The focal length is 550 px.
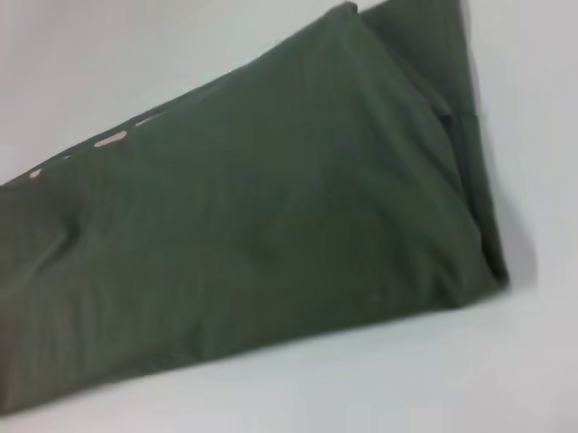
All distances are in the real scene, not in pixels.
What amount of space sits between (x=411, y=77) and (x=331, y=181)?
3.19 inches

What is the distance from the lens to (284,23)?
0.44 metres

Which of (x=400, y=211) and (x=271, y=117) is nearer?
(x=400, y=211)

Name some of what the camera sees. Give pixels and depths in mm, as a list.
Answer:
- shirt (263,226): 337 mm

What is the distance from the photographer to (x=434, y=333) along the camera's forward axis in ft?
0.82

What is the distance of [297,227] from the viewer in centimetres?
32.2

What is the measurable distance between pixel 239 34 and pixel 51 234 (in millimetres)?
234

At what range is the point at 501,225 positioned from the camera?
262 millimetres

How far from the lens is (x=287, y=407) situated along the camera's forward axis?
26.9cm

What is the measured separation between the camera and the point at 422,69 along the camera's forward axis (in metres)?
0.33

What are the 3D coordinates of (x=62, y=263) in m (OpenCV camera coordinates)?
(-0.183, 0.036, 0.436)

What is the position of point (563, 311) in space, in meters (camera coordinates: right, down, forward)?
(0.113, 0.039, 0.231)

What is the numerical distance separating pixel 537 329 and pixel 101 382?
25.6 centimetres

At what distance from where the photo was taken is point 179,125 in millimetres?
447

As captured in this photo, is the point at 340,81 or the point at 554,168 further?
the point at 340,81

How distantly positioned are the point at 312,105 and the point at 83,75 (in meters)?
0.35

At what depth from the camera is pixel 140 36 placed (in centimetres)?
57.7
